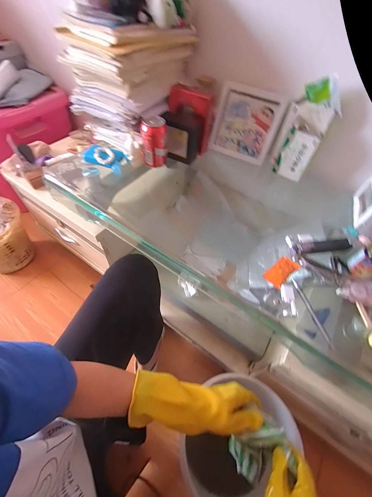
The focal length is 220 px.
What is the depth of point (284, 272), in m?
0.434
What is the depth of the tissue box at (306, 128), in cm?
56.4
